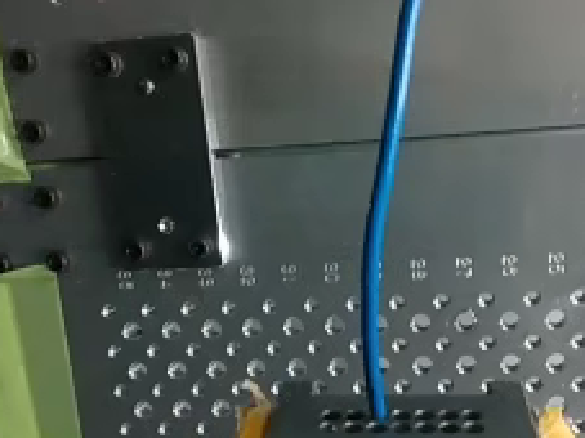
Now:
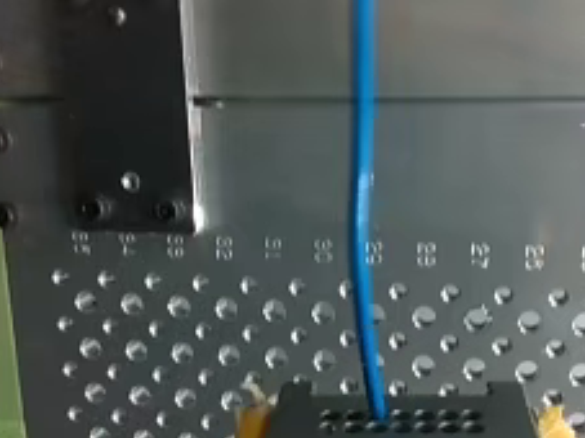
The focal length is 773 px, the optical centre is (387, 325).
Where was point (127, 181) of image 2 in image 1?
[163, 225]
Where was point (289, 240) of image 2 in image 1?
[302, 266]
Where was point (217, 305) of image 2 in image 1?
[244, 325]
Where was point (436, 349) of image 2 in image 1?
[433, 349]
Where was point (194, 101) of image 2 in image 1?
[215, 154]
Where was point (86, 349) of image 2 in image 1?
[133, 371]
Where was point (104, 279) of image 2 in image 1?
[146, 310]
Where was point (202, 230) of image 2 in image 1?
[227, 262]
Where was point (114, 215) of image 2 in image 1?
[152, 254]
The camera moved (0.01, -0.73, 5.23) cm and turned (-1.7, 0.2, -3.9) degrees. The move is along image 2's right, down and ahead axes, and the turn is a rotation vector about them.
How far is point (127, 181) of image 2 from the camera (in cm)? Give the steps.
In image 1: (163, 225)
Lens distortion: small
Without the rotation = (163, 225) rotated by (1.7, -0.2, 3.9) degrees = (167, 186)
Disparity in x = 167 − 127 = 40 px
Pixels from centre = 167 − 387 = -220 px
Depth = (focal length × move right − pixels from centre × move ahead) ÷ disparity = (773 × 0.01 − (-220) × 5.23) ÷ 40 = (7.73 − (-1150.6)) ÷ 40 = 1158.33 ÷ 40 = 29.0 cm
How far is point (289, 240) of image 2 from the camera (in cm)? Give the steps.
In image 1: (302, 266)
Lens distortion: small
Without the rotation = (302, 266) rotated by (1.7, -0.2, 3.9) degrees = (304, 237)
Disparity in x = 304 − 289 = 15 px
Pixels from centre = 304 − 387 = -83 px
Depth = (focal length × move right − pixels from centre × move ahead) ÷ disparity = (773 × 0.01 − (-83) × 5.23) ÷ 15 = (7.73 − (-434.09)) ÷ 15 = 441.82 ÷ 15 = 29.5 cm
